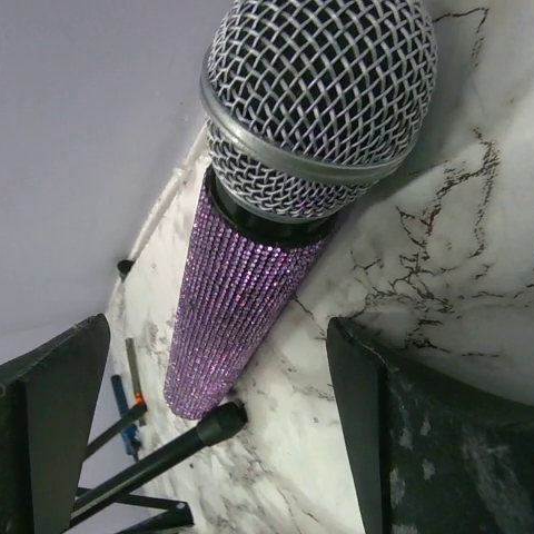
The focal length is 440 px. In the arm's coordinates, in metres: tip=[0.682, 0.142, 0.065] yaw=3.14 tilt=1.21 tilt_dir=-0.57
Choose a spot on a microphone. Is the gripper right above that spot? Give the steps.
Microphone: at (316, 88)
Going straight down, the gripper lands at: (250, 319)
Offset right in the picture ≈ 0.052 m
Offset up in the picture ≈ 0.073 m
Picture right, in the arm's axes = (cos(yaw), sin(yaw)) = (cos(3.14), sin(3.14)) = (-1.000, 0.002)
Picture up, in the arm's axes = (-sin(yaw), cos(yaw)) = (-0.002, -1.000)
Move = offset right × picture right + offset up × picture up = 0.052 × (-1.000, 0.002) + 0.073 × (-0.002, -1.000) = (-0.052, -0.073) m
Goal = tip + move = (0.682, 0.142) + (-0.052, -0.073) = (0.630, 0.069) m
Distance to move = √((-0.052)² + (-0.073)²) = 0.090 m
Lined up (within 0.02 m)? 0.090 ≥ 0.02, so no
